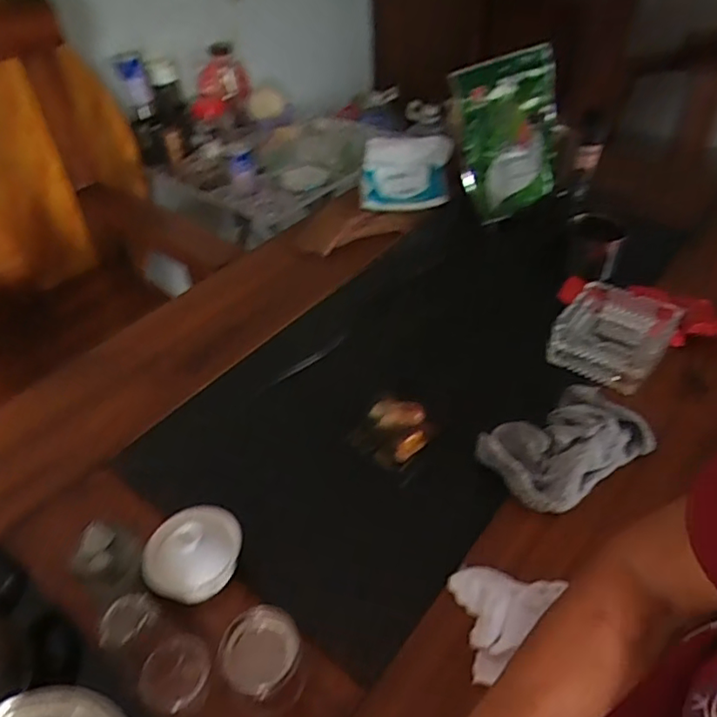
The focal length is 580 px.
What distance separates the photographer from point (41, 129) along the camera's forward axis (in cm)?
127.9

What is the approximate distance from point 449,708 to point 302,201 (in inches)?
49.07

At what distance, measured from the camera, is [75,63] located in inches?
54.15

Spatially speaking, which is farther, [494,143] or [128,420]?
[494,143]

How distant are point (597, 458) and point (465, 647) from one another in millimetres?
246

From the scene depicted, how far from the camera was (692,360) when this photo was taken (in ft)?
2.458

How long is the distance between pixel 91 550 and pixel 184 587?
0.087 metres

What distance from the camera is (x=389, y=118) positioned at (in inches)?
72.09

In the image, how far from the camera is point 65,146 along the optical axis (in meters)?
1.303

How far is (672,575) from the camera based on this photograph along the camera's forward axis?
0.307 metres

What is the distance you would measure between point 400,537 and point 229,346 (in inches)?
14.89

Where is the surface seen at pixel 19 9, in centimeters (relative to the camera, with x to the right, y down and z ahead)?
(-66.1, -68.2, 113.3)

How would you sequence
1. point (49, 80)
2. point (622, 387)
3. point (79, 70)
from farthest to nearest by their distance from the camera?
point (79, 70) → point (49, 80) → point (622, 387)

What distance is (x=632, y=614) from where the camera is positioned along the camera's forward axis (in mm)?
333

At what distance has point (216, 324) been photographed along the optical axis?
829mm

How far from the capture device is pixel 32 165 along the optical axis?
133.1 centimetres

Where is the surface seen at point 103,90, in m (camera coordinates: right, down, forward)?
(-0.627, -0.659, 1.426)

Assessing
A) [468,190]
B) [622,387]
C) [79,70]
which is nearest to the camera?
[622,387]

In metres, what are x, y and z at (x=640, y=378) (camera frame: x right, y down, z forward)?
(0.341, 0.025, 0.702)

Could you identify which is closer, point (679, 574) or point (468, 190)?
point (679, 574)

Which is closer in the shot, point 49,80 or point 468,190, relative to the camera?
point 468,190

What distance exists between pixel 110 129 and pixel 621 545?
1.560m

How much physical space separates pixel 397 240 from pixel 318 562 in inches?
22.27
